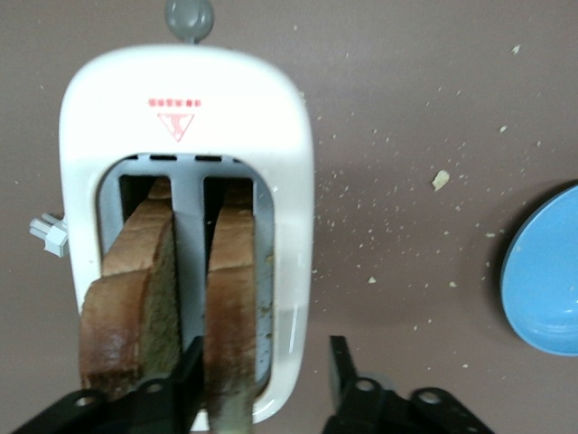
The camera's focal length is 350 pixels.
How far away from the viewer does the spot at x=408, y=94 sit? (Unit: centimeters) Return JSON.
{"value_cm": 32.2}
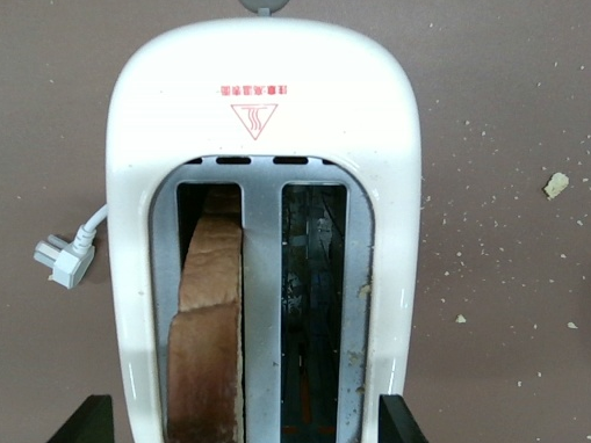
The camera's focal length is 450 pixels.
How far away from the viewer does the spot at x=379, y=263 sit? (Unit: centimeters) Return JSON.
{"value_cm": 18.1}
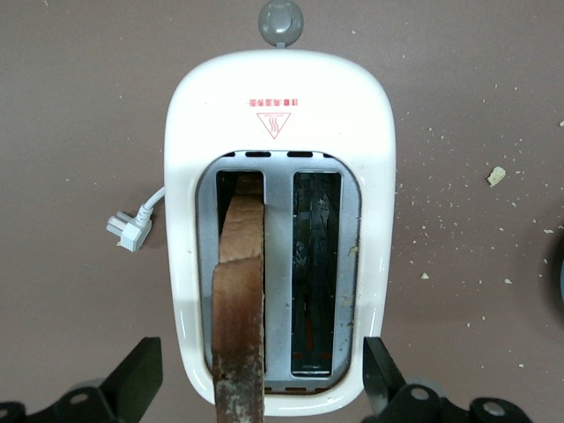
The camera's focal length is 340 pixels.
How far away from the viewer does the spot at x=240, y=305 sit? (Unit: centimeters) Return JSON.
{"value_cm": 12.8}
